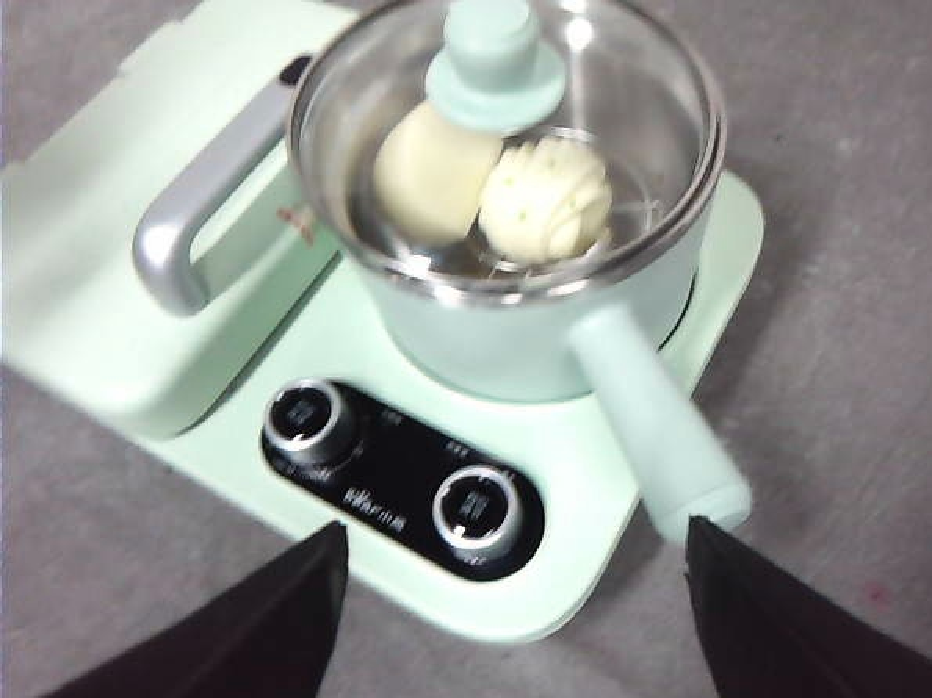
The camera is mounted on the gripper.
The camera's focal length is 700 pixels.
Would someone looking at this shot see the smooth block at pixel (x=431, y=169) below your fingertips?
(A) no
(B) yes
A
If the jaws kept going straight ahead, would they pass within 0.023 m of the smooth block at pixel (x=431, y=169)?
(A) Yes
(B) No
B
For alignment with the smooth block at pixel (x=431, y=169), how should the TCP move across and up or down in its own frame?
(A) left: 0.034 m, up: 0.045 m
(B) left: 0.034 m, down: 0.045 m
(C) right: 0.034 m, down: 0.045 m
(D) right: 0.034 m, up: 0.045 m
A
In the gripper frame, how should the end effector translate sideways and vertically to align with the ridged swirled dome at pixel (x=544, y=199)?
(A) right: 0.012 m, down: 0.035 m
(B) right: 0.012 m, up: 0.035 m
B
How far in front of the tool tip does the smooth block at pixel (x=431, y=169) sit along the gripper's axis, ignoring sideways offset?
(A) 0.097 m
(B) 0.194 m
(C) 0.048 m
B
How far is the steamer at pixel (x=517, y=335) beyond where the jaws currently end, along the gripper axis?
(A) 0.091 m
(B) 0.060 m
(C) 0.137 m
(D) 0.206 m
C
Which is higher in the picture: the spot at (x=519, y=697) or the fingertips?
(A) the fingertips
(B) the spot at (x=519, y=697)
A
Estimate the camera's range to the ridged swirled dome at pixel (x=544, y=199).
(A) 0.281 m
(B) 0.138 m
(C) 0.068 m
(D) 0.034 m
A
